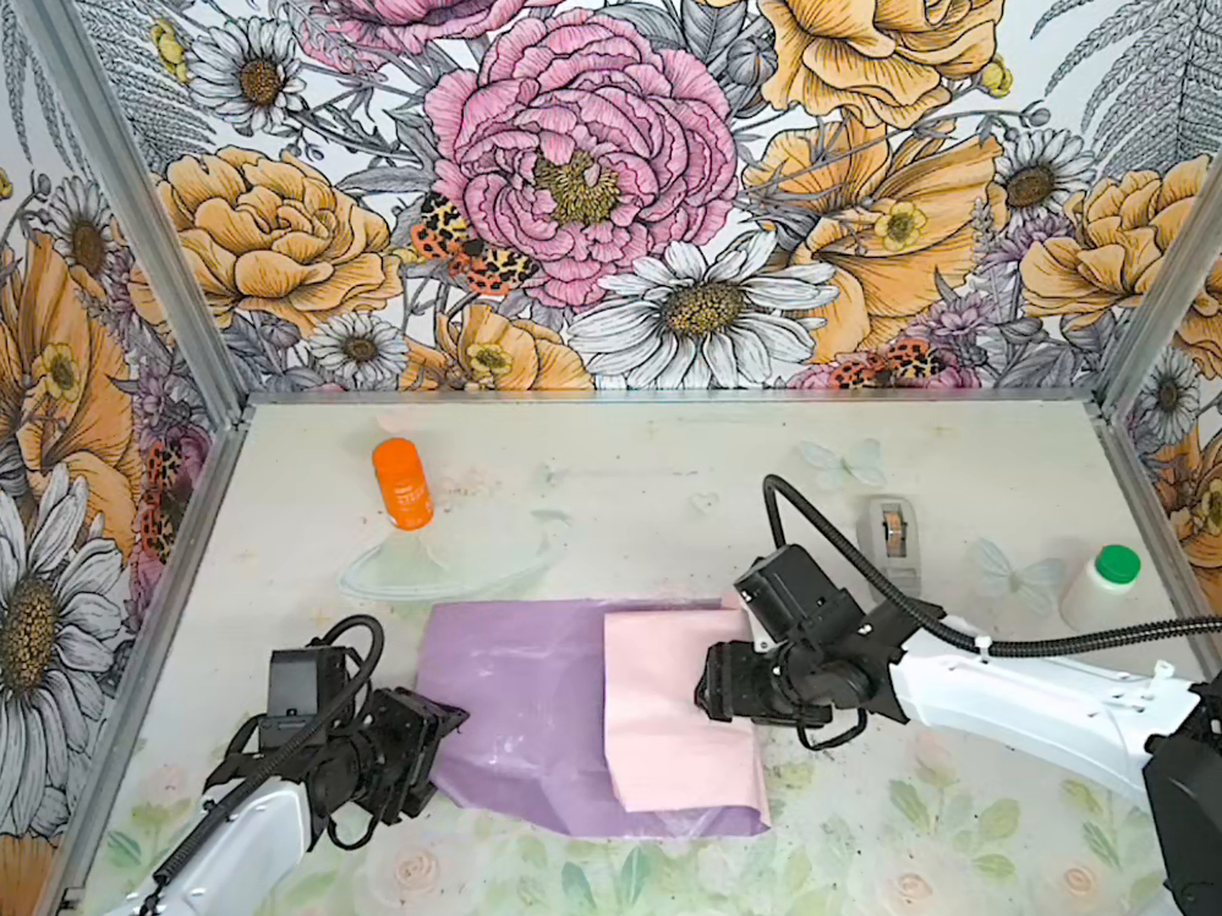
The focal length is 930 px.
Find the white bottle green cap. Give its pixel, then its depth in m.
(1117, 566), 0.943 m
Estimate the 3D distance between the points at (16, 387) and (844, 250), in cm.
88.5
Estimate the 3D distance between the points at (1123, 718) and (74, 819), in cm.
95.2
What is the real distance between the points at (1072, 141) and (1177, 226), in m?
0.195
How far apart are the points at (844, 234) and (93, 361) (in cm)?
84.4
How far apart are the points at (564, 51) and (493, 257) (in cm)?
26.3
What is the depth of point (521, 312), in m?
1.191
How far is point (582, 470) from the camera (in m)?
1.164
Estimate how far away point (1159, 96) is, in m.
0.984
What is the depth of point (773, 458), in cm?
118.7
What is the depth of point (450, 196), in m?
1.061
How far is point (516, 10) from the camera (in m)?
0.911
